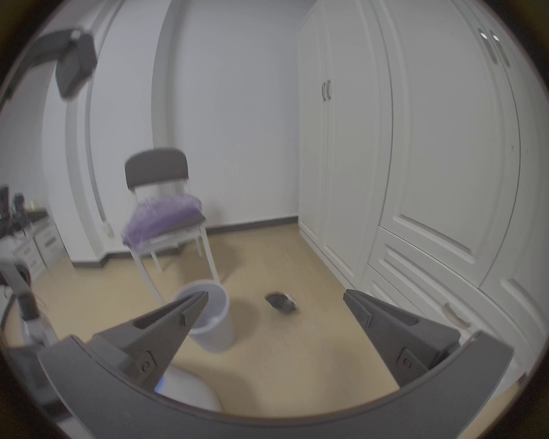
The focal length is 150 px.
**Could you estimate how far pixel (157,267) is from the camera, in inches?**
The distance from the camera to pixel (157,267) is 34.0 in.

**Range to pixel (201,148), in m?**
In this image, the depth of pixel (201,148) is roughly 1.079 m.

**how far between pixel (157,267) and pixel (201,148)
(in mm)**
The straight-line distance between pixel (157,267) and pixel (201,148) is 980 mm.

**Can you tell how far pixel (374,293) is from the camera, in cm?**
Relative to the camera, pixel (374,293) sits at a depth of 52.6 cm.

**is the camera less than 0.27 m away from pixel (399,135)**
no

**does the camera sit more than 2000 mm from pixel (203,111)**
no

